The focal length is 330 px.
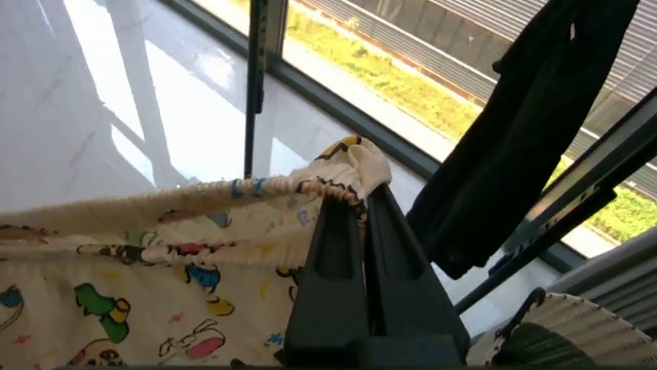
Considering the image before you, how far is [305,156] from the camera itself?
1.04 m
